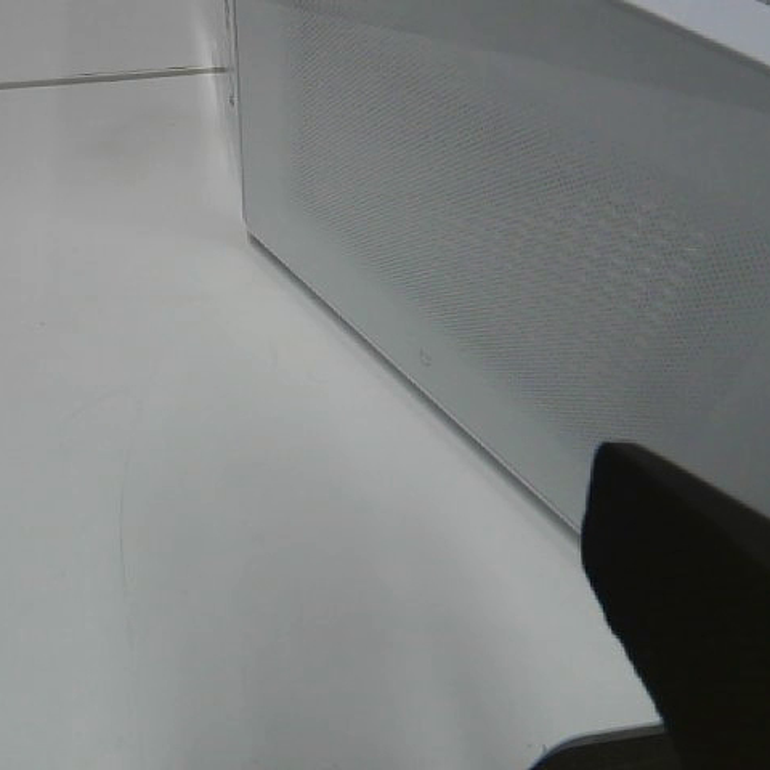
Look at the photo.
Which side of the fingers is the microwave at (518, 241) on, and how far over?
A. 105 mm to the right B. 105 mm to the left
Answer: A
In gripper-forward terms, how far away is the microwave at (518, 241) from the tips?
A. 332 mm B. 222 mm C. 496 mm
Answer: B
